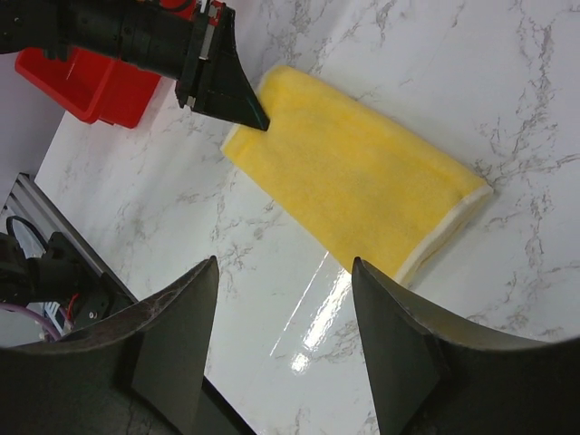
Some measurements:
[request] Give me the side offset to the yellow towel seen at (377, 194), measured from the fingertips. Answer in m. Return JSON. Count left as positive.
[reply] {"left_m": -0.080}
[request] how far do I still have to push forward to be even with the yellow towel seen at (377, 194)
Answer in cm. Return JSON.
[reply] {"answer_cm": 13.4}
